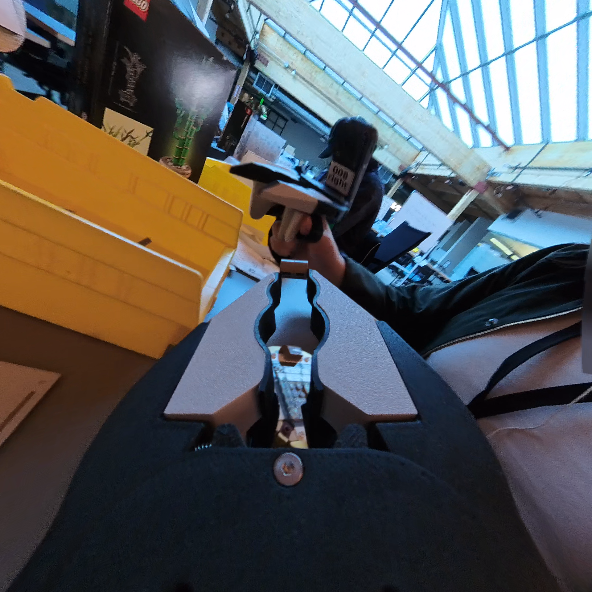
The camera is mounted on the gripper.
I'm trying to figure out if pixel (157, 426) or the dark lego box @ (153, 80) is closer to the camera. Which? pixel (157, 426)
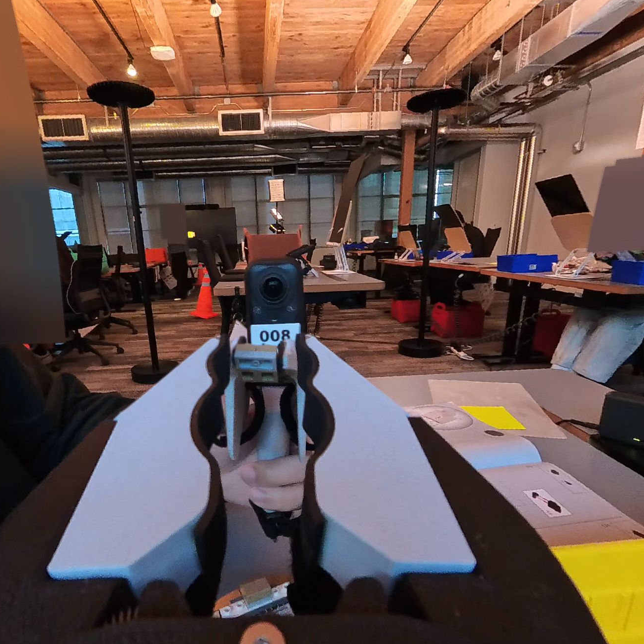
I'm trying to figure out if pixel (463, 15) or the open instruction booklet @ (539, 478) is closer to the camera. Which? the open instruction booklet @ (539, 478)
